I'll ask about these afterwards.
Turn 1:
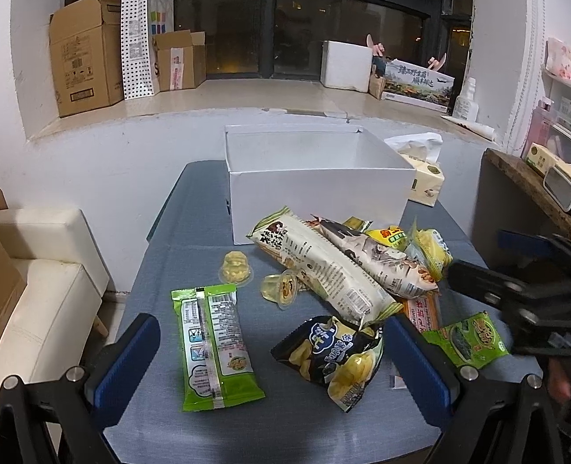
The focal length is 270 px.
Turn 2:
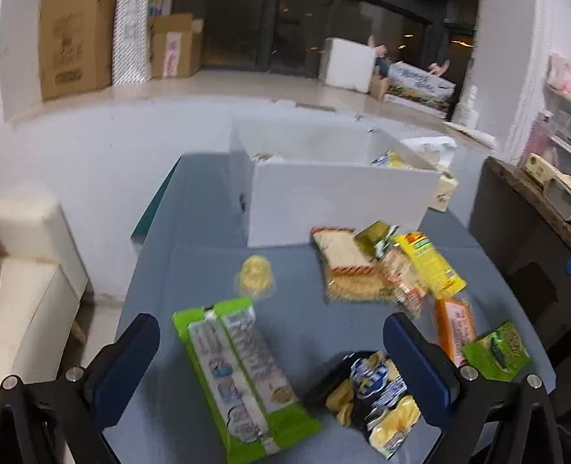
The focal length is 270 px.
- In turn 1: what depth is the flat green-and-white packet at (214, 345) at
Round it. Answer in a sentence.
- Along the camera's viewing axis, the flat green-and-white packet at (214, 345) is 26 centimetres out.
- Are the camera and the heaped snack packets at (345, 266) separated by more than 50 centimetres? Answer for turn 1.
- No.
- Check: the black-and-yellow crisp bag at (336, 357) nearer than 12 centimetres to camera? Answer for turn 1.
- No.
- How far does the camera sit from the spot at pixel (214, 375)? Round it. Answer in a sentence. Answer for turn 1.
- The estimated depth of the spot at pixel (214, 375) from the camera is 23 centimetres.
